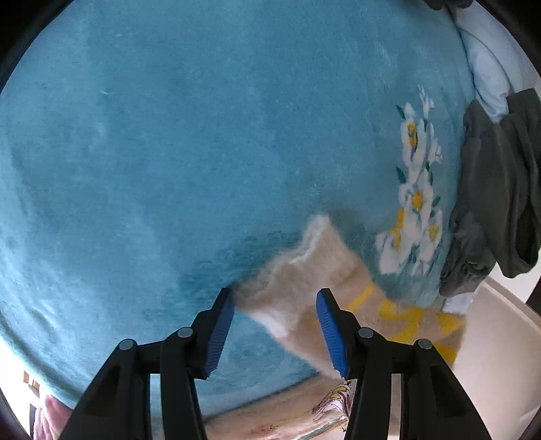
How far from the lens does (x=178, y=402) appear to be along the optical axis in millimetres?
38

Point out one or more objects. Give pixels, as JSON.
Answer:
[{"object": "teal blanket", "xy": [169, 152]}]
